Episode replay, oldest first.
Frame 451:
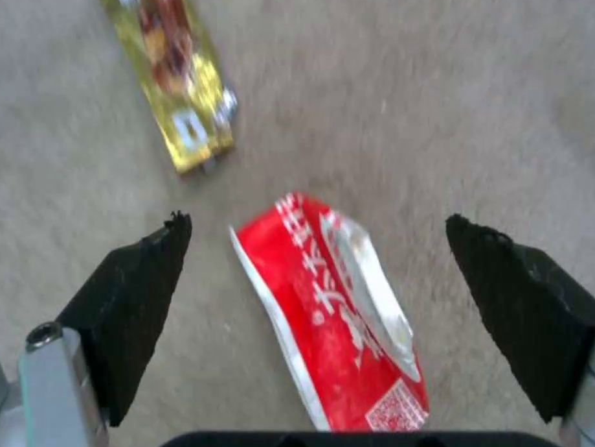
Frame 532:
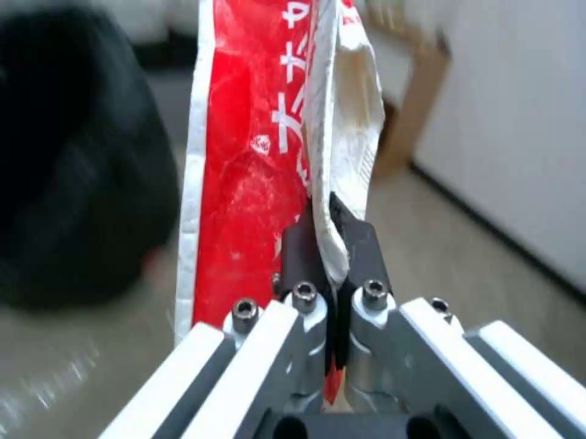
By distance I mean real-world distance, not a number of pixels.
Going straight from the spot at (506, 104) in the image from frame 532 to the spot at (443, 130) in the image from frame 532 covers 10 inches.
